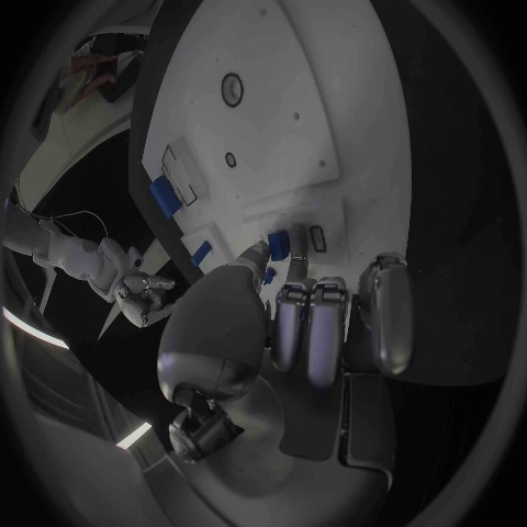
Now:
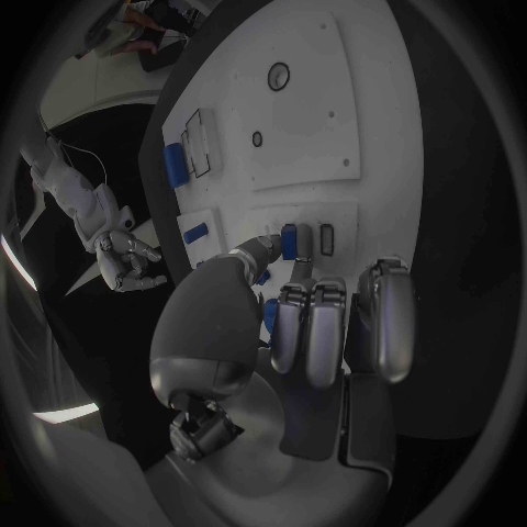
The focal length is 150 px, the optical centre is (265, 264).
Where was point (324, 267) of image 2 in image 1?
[319, 263]
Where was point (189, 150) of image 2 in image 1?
[173, 181]
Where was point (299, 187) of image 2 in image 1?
[282, 194]
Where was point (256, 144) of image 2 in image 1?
[231, 165]
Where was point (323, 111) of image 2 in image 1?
[287, 115]
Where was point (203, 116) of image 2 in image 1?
[175, 150]
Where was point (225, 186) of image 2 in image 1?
[215, 204]
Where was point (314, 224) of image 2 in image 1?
[305, 225]
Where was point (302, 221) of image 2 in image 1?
[292, 224]
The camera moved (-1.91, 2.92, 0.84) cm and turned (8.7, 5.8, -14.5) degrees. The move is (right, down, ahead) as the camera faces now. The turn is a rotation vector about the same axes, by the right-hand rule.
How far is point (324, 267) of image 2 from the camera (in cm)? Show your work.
Same point in image 1: (319, 263)
Lens distortion: small
With the camera's turn undone = (319, 263) rotated by (-8.7, -5.8, 14.5) degrees = (299, 297)
Disparity in y = 297 - 267 = 30 px
Pixels from centre = 297 - 264 = 33 px
Depth = (focal length × move down - pixels from centre × move ahead) / disparity = (150 × 2.92 - 33 × 0.84) / 30 = (438 - 27.72) / 30 = 410.28 / 30 = 13.7 cm
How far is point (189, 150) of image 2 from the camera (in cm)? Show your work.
Same point in image 1: (173, 181)
Lens distortion: too large to triangulate
Estimated depth ≈ 18.1 cm
